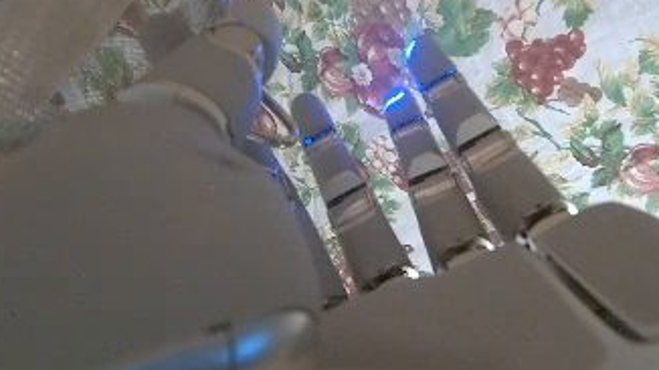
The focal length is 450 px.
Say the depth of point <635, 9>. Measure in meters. About 0.440 meters.
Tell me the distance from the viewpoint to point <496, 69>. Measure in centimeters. Point <496, 69> sits about 53.8 centimeters away.
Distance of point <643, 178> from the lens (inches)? Estimated at 20.6 inches.
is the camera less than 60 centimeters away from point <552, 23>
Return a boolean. true
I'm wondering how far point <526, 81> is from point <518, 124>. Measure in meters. Best guess: 0.055 meters.
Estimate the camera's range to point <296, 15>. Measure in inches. It's about 24.4 inches away.
